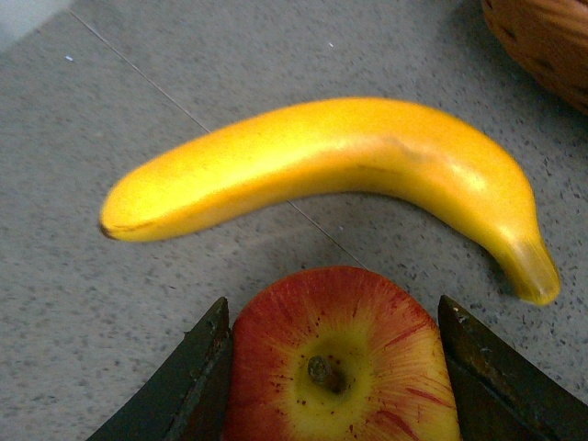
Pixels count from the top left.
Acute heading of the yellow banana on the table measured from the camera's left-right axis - 11°
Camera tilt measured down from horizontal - 64°
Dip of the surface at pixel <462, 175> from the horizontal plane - 27°
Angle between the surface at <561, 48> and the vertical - 29°
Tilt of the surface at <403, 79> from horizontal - 0°
